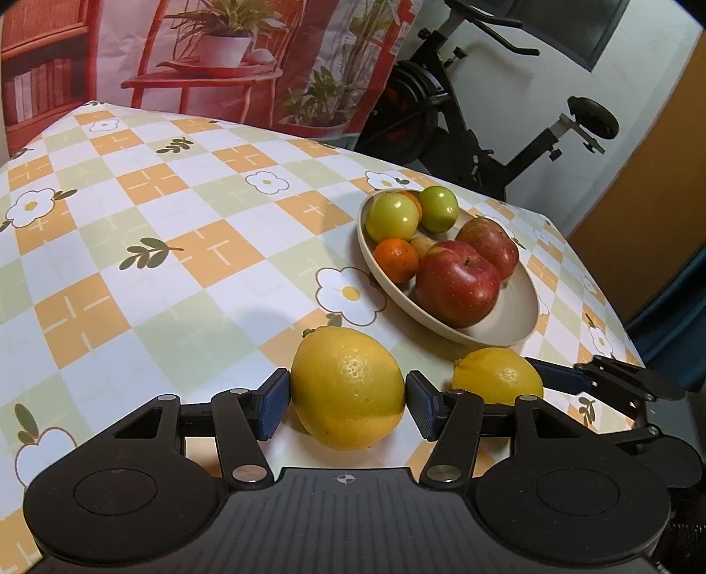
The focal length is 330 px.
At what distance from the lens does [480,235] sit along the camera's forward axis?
26.3 cm

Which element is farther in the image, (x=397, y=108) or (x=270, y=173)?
(x=397, y=108)

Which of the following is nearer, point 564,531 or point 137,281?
point 564,531

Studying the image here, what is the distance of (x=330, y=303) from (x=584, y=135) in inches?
45.50

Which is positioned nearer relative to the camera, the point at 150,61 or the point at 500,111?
the point at 150,61

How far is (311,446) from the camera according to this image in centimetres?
16.4

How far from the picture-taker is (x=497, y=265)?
0.859 feet

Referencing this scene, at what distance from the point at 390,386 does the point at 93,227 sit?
242 mm

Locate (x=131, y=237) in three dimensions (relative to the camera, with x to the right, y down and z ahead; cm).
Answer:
(-16.0, -4.6, 20.6)

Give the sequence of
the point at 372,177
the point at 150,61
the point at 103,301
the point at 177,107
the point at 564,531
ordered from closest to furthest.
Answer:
the point at 564,531 < the point at 103,301 < the point at 372,177 < the point at 150,61 < the point at 177,107

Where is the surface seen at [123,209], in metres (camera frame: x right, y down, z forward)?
(-0.183, -0.074, 0.220)

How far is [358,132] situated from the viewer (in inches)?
48.72

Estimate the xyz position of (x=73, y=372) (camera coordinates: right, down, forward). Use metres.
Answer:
(-0.153, 0.041, 0.134)

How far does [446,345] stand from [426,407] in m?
0.142

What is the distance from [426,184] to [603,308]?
0.355m

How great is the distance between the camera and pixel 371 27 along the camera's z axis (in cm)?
81.3

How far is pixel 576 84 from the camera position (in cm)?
88.8

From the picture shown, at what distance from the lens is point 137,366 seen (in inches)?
6.10

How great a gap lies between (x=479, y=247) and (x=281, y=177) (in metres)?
0.205

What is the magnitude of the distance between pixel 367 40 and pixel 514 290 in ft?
3.332

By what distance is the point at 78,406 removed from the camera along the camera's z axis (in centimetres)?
12.5

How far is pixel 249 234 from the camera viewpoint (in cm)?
25.0

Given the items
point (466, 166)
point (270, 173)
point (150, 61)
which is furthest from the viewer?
point (466, 166)
